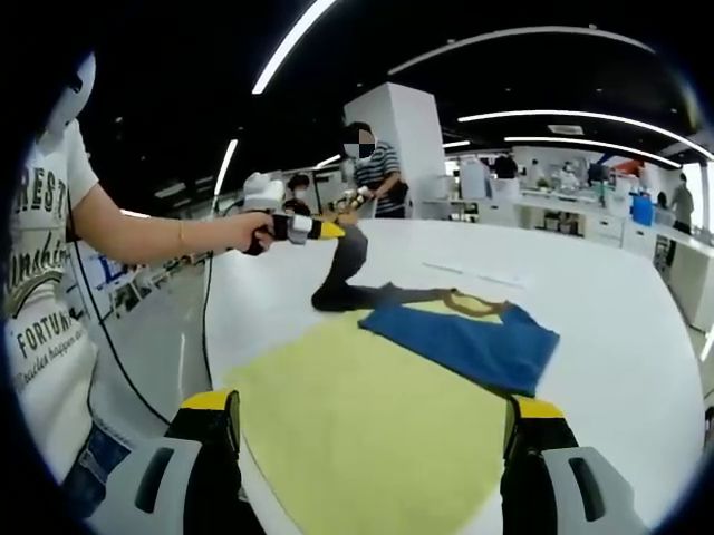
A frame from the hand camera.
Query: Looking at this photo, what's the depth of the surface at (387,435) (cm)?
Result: 20 cm.
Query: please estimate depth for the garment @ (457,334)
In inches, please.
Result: 12 in.
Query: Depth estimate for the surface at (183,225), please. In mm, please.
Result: 266 mm.
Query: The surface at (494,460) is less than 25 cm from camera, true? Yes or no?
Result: Yes.
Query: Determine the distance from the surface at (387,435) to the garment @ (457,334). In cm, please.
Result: 18 cm.
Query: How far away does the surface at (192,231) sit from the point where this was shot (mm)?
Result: 276 mm.
